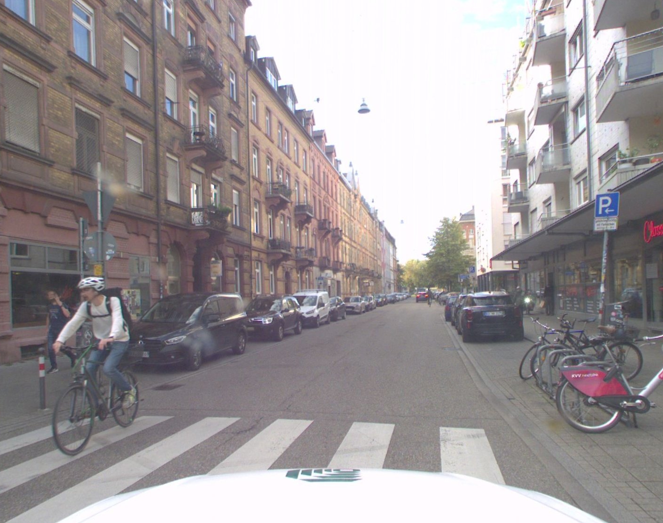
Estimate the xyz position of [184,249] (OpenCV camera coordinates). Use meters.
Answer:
(-6.32, -0.46, 19.22)

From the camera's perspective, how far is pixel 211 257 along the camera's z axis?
21155 millimetres

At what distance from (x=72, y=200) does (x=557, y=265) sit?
21713 mm

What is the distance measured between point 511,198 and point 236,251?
16426 mm

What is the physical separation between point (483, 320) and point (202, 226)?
1328 centimetres

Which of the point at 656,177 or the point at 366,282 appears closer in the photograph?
the point at 656,177

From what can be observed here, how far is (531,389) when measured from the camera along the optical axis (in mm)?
7073

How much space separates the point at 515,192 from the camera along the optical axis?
27.6 metres

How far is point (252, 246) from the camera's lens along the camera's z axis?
89.1 ft

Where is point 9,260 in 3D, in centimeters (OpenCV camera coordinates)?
(-804, 0, 1108)

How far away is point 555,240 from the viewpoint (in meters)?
20.3

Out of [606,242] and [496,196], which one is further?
[496,196]

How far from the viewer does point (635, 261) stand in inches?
637

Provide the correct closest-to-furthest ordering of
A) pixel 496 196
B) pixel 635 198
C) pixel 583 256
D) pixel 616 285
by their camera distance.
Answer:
pixel 635 198, pixel 616 285, pixel 583 256, pixel 496 196

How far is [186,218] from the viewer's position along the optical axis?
1945cm

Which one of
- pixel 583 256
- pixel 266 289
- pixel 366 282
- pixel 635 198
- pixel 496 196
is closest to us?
pixel 635 198

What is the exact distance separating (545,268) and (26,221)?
24201 millimetres

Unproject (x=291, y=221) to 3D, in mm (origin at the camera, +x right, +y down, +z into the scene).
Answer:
(-3163, -2994, 35380)

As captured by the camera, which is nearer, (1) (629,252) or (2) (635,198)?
(2) (635,198)

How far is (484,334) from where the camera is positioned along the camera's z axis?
1398 centimetres

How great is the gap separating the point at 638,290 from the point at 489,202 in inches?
1325

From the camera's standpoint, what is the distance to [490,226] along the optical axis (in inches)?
1861

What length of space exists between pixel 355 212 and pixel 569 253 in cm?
4714
